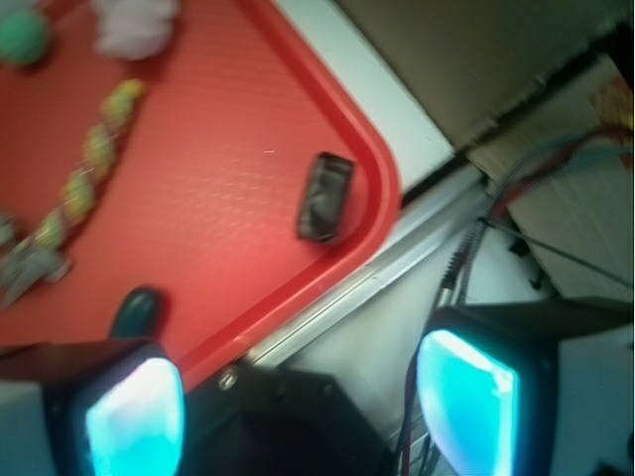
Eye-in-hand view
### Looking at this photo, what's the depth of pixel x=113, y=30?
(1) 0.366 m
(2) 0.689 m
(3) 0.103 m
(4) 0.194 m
(4) 0.194 m

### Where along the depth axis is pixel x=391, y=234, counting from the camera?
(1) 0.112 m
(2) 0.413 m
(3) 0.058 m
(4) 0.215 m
(4) 0.215 m

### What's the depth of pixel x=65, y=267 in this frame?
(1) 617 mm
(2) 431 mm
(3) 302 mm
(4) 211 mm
(4) 211 mm

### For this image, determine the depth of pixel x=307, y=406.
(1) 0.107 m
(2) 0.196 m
(2) 0.196 m

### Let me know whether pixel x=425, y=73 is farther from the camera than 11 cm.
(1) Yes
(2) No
(1) Yes

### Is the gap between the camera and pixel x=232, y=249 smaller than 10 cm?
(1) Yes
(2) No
(2) No

